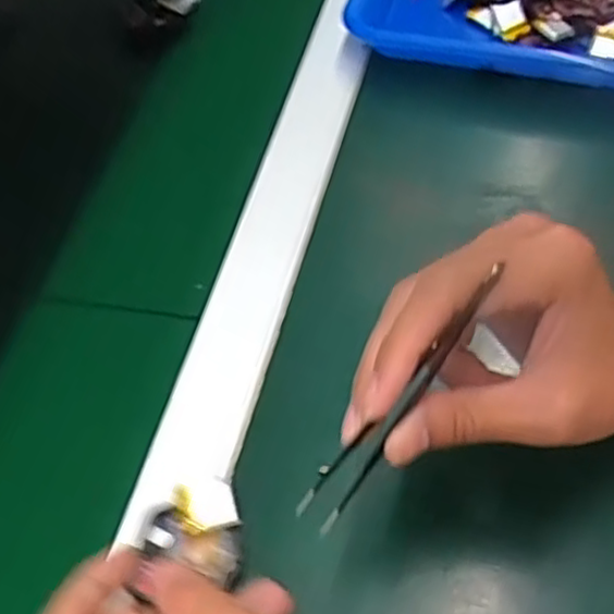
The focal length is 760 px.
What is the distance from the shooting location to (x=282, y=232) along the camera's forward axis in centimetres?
51.6

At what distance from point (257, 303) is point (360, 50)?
0.175 m

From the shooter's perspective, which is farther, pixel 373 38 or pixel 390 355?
pixel 373 38

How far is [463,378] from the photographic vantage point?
29.4 cm

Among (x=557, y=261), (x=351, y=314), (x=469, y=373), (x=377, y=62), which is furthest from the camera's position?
(x=377, y=62)

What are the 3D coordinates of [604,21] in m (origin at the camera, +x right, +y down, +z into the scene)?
(0.196, -0.185, 0.506)

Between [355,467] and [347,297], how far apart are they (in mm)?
211

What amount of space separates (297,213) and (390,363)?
0.855 feet

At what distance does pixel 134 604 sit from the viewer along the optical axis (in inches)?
11.57

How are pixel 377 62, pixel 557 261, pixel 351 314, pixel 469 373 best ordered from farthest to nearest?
1. pixel 377 62
2. pixel 351 314
3. pixel 469 373
4. pixel 557 261

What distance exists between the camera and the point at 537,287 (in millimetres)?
258

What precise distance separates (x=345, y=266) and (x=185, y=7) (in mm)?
227

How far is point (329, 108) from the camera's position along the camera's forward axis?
50.4cm

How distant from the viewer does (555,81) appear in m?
0.486

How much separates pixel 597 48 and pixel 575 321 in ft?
1.024

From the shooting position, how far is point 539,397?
26.2 cm

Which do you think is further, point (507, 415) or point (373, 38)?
point (373, 38)

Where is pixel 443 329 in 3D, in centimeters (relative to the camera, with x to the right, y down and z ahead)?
(4.6, 0.8, 25.4)

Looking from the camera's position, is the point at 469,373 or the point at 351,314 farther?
the point at 351,314

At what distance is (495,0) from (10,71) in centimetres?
106.2

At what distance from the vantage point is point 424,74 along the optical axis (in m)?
0.521

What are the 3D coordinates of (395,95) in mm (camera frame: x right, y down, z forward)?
(61, -137, 524)

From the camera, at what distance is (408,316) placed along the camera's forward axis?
0.261 meters
